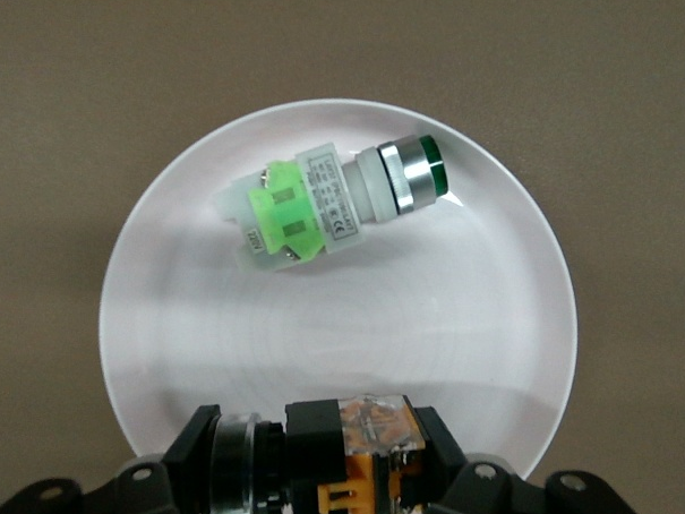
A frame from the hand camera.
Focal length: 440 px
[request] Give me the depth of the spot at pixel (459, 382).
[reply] roughly 18 centimeters
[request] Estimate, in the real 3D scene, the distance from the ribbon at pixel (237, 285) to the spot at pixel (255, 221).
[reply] I can't see the ribbon here.
